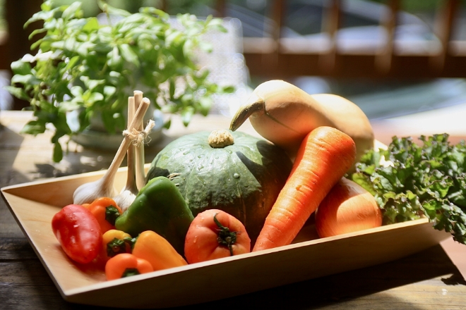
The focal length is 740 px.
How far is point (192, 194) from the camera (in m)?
0.917
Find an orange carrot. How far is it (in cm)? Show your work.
Location: (306, 184)
Edge pixels: (258, 250), (342, 132)
Size in pixels = sqrt((342 - 258)**2 + (250 - 132)**2) = 145 px
True size ~ 18.5 cm
Depth = focal length * true size / size in pixels = 740 * 18.5 / 145 = 94.4 cm
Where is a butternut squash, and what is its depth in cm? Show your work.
Location: (301, 116)
Edge pixels: (240, 108), (371, 127)
Size in pixels = sqrt((371 - 240)**2 + (127 - 108)**2) = 132 px
True size ~ 17.6 cm
Depth = focal length * true size / size in pixels = 740 * 17.6 / 132 = 98.7 cm
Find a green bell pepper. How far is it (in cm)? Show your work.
Location: (158, 213)
Edge pixels: (129, 206), (191, 221)
Size in pixels = sqrt((191 - 129)**2 + (221 - 206)**2) = 64 px
True size ~ 7.6 cm
Depth = focal length * true size / size in pixels = 740 * 7.6 / 64 = 87.9 cm
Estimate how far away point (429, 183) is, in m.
0.923
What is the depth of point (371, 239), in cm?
85.9
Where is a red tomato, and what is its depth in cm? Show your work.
Location: (215, 237)
Edge pixels: (184, 242), (246, 232)
Size in pixels = sqrt((246 - 184)**2 + (242 - 232)**2) = 63 px
True size ~ 7.1 cm
Depth = focal length * true size / size in pixels = 740 * 7.1 / 63 = 83.4 cm
